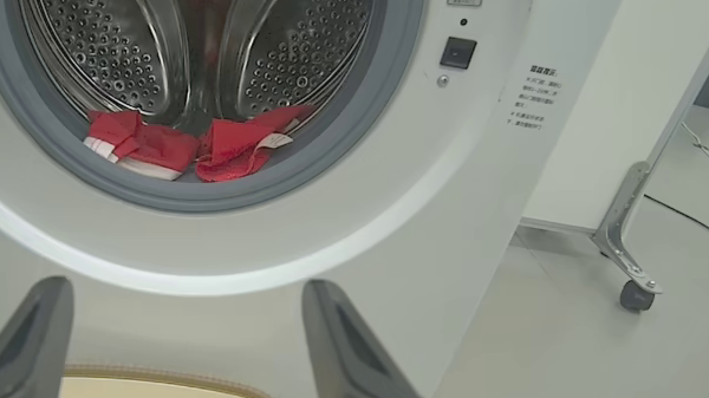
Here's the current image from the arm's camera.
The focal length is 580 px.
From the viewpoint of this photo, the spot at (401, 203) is 507 millimetres away.
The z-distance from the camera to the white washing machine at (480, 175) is 509 millimetres.
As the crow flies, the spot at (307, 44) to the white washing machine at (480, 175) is 379 millimetres.
